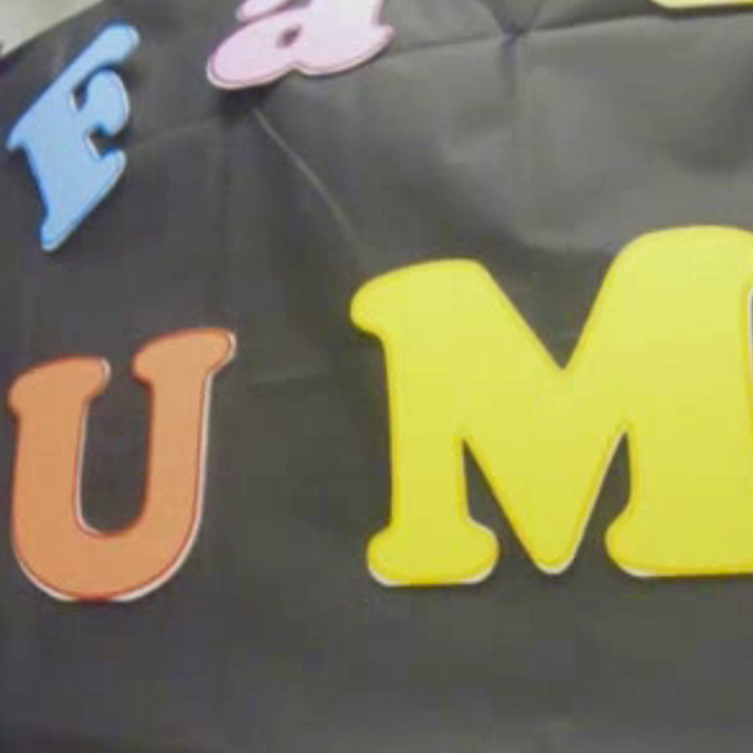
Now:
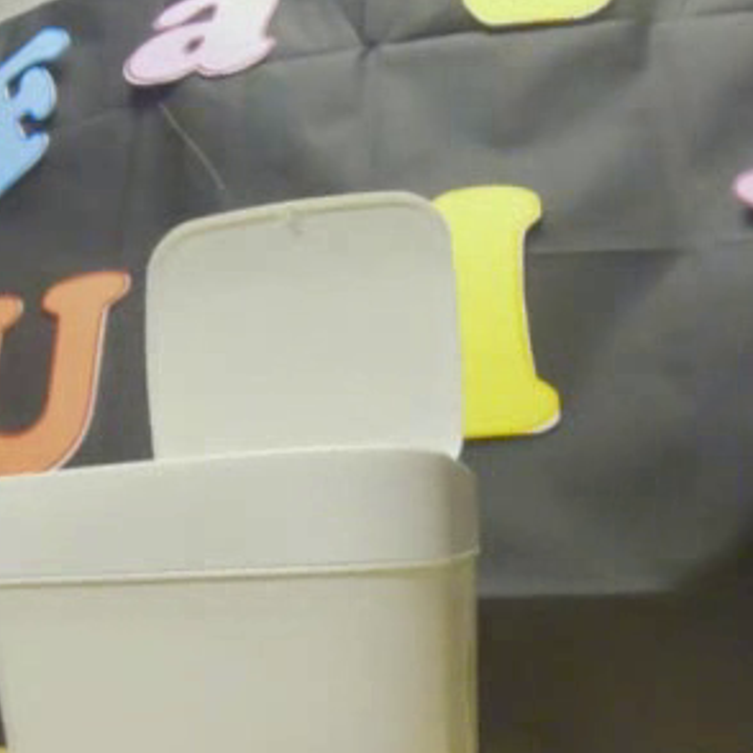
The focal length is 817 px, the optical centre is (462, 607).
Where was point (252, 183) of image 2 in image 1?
[379, 212]
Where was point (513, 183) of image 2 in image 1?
[730, 223]
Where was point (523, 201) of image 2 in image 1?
[748, 249]
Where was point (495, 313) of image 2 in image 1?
[720, 407]
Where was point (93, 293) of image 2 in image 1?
[192, 356]
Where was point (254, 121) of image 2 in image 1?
[375, 131]
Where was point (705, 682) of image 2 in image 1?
out of view
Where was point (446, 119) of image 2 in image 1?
[628, 130]
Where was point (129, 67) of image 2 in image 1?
[212, 67]
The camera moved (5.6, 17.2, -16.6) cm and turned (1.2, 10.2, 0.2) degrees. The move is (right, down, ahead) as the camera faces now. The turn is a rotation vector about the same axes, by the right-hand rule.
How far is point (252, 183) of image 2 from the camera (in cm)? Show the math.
Match in image 1: (379, 212)
Lens distortion: too large to triangulate
Depth: about 81.8 cm
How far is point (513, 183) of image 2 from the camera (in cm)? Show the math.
Match in image 1: (730, 223)
Lens distortion: too large to triangulate
Depth: about 75.8 cm
